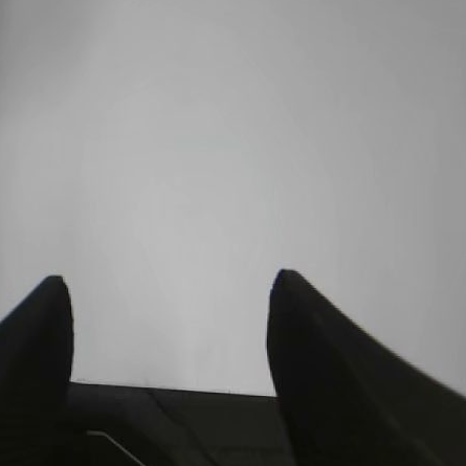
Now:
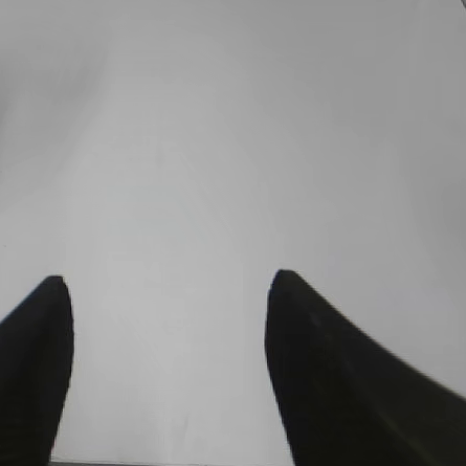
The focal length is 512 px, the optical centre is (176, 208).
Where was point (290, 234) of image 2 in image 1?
[330, 147]
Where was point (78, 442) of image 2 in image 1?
[99, 366]
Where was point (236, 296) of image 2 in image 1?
[266, 220]
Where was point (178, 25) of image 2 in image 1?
out of view
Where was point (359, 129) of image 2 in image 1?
[424, 11]
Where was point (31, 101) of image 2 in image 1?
out of view
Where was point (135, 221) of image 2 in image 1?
[157, 131]
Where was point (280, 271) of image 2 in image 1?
on the gripper
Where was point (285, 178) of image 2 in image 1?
[329, 78]
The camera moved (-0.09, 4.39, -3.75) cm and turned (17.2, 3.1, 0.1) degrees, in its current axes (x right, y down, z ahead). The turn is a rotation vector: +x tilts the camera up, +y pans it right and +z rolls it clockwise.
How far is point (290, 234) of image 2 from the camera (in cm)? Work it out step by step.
In image 1: (330, 147)
Lens distortion: small
With the camera's turn undone = (330, 147) rotated by (-17.2, -3.1, -0.1) degrees = (301, 302)
Disparity in y = 302 - 234 = 68 px
Pixels from centre = 302 - 208 = 94 px
Depth = (focal length * move down - pixels from centre * move ahead) / disparity = (512 * 4.39 - 94 * (-3.75)) / 68 = (2247.68 - (-352.5)) / 68 = 2600.18 / 68 = 38.2 cm
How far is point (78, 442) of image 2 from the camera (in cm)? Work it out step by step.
In image 1: (99, 366)
Lens distortion: small
With the camera's turn undone = (99, 366) rotated by (-17.2, -3.1, -0.1) degrees = (56, 561)
Disparity in y = 561 - 442 = 119 px
Pixels from centre = 561 - 208 = 353 px
Depth = (focal length * move down - pixels from centre * move ahead) / disparity = (512 * 4.39 - 353 * (-3.75)) / 119 = (2247.68 - (-1323.75)) / 119 = 3571.43 / 119 = 30.0 cm
